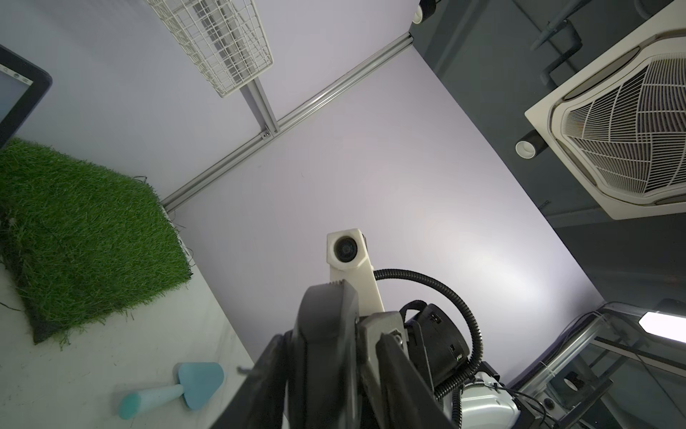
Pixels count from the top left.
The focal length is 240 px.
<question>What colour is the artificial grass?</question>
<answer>The artificial grass is green.</answer>
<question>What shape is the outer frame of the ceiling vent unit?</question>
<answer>Square with straight edges</answer>
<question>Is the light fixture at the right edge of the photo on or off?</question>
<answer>It is on and glowing bright white.</answer>
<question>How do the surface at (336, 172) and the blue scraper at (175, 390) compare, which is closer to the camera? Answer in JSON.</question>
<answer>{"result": "blue scraper at (175, 390)"}</answer>
